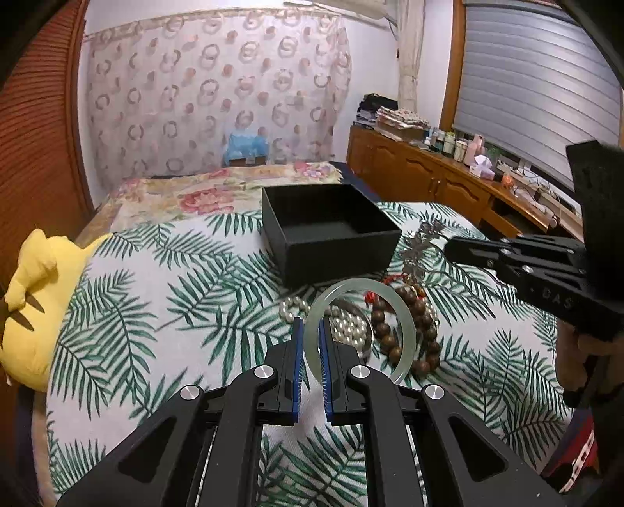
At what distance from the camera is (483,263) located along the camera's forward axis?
0.428 ft

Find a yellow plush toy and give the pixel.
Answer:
[35, 304]

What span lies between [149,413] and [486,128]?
2078 millimetres

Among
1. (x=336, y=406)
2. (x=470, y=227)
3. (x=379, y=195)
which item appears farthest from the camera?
(x=379, y=195)

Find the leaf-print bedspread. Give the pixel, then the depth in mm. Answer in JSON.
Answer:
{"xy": [156, 297], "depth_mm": 208}

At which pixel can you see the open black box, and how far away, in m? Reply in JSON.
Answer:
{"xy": [327, 230], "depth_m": 0.328}

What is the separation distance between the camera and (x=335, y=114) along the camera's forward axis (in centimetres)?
186.5

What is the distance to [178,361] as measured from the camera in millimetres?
164

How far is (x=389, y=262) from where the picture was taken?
270mm

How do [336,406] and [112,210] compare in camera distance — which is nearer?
[336,406]

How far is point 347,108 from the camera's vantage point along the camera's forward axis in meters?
1.882

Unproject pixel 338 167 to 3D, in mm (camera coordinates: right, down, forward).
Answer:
(171, -629, 1443)

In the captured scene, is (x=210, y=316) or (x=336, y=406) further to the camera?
(x=210, y=316)

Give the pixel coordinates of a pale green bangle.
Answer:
(361, 332)

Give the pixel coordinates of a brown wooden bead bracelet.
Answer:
[419,339]

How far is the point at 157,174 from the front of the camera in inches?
64.19

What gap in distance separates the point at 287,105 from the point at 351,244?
2001 mm

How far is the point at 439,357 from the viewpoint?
0.594ft

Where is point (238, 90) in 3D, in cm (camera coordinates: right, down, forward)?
(-59.0, -140.9, 148.5)

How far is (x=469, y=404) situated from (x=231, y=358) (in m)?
0.212

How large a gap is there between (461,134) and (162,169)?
2487 millimetres

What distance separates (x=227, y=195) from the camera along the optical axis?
1047 millimetres
